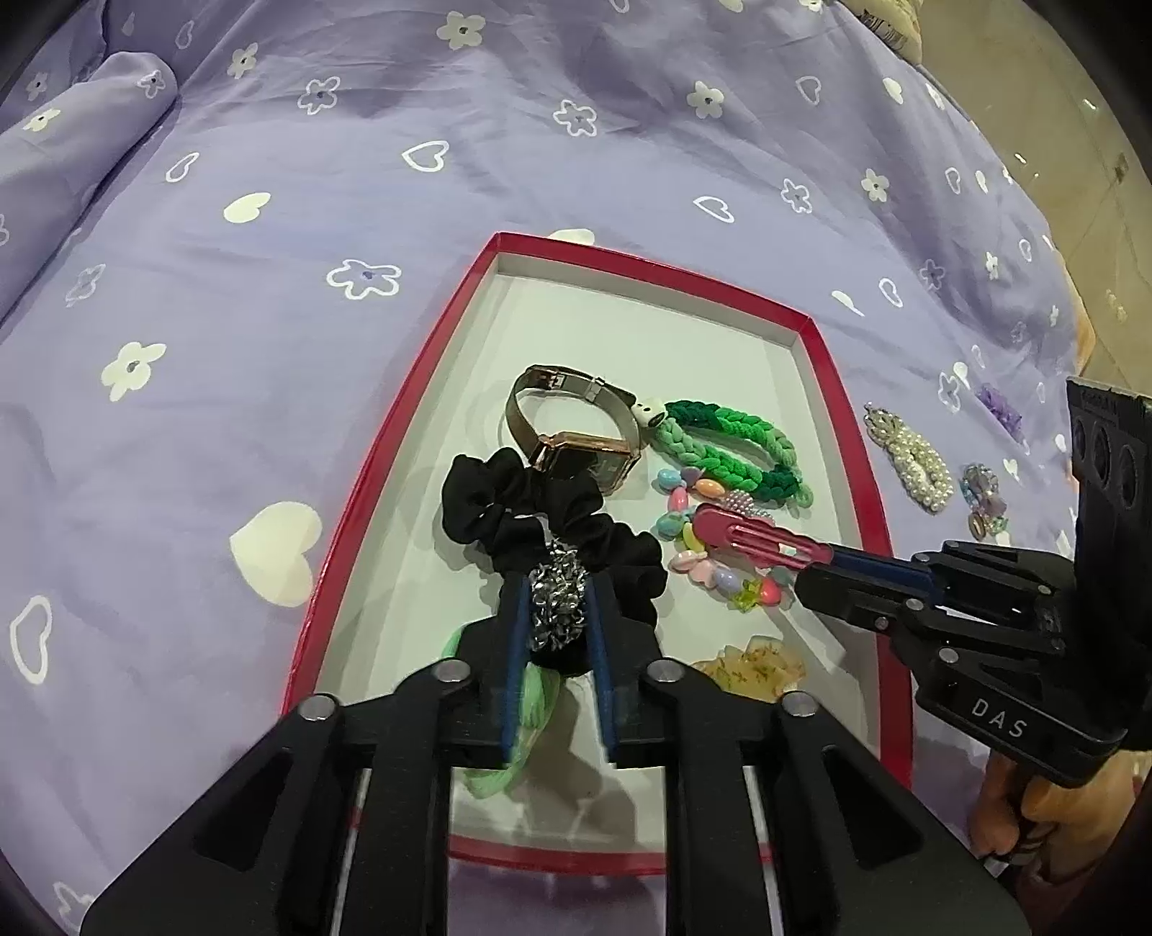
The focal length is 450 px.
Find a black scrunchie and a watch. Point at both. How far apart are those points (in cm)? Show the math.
Black scrunchie: pixel (494, 498), depth ≈ 15.0 cm
Watch: pixel (566, 453), depth ≈ 16.3 cm
Offset in the image plane ≈ 2.9 cm
Depth offset = 16.3 - 15.0 = 1.3 cm
Distance = √(offset in the image plane² + depth offset²) = √(2.9² + 1.3²) = 3.2 cm
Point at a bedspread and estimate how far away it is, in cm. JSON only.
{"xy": [214, 333], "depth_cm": 17.0}
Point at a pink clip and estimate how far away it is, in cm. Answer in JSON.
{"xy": [718, 528], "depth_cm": 16.4}
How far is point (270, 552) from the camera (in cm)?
13.3
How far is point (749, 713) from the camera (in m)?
0.064
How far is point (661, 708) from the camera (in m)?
0.069
